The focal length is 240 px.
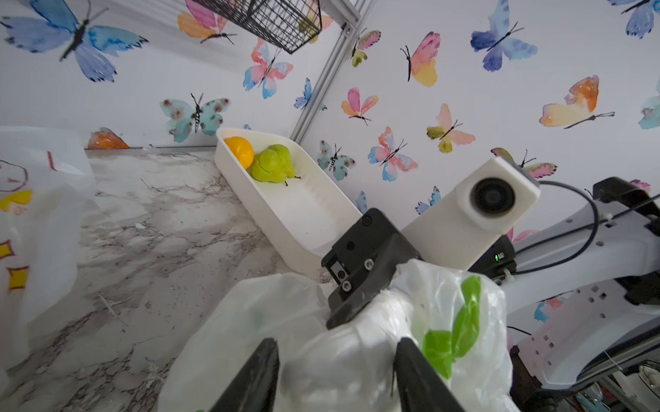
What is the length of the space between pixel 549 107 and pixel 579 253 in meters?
0.500

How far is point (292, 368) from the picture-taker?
3.24 inches

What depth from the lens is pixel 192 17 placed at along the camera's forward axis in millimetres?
405

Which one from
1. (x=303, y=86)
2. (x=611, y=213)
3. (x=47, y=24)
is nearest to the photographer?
(x=611, y=213)

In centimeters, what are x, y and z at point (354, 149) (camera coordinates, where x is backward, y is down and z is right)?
(-80.0, -17.3, 8.1)

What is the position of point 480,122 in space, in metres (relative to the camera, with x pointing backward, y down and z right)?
(-0.623, -0.203, 0.392)

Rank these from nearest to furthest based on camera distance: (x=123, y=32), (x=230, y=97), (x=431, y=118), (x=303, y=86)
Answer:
(x=123, y=32) → (x=230, y=97) → (x=431, y=118) → (x=303, y=86)

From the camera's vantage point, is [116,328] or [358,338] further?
[116,328]

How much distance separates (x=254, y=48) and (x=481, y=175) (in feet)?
1.849

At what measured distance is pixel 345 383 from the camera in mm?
81

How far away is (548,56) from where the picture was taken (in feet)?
1.768

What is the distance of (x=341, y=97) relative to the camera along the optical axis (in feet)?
2.563

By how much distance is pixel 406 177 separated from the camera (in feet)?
2.427

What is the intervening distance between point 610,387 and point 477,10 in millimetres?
1370

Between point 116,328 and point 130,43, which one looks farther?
point 130,43

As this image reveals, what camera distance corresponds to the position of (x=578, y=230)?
0.781ft

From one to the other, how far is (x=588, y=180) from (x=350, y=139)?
0.605 metres

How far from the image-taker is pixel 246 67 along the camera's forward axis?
21.42 inches

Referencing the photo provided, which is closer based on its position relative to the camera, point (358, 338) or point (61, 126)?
point (358, 338)

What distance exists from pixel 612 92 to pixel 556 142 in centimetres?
12.2

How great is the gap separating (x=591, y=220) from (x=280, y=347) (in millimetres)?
319

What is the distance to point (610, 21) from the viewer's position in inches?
19.12

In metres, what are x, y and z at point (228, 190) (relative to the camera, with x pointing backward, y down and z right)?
(-0.498, -0.029, -0.206)
